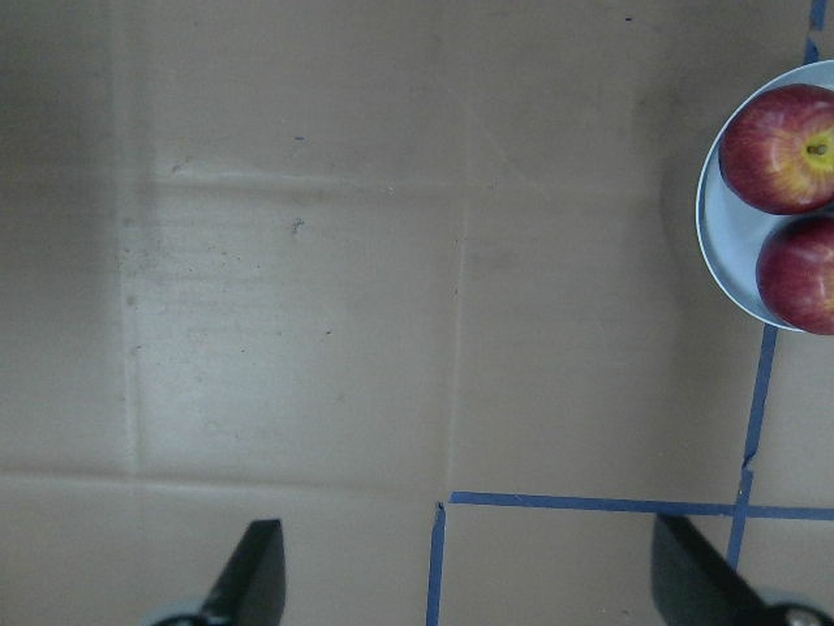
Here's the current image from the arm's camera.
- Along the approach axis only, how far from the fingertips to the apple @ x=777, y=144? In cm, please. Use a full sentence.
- Along the gripper's pointing direction, the apple @ x=777, y=144 lies ahead of the fingertips by 21.2 cm.
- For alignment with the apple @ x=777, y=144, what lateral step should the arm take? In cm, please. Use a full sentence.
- The horizontal offset in the image from the tool tip to the apple @ x=777, y=144 is 19.7 cm right.
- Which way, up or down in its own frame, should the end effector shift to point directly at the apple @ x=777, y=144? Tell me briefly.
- Go up.
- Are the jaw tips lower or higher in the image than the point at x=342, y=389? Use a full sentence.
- The jaw tips are lower in the image.
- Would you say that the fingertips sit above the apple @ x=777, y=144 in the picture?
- No.
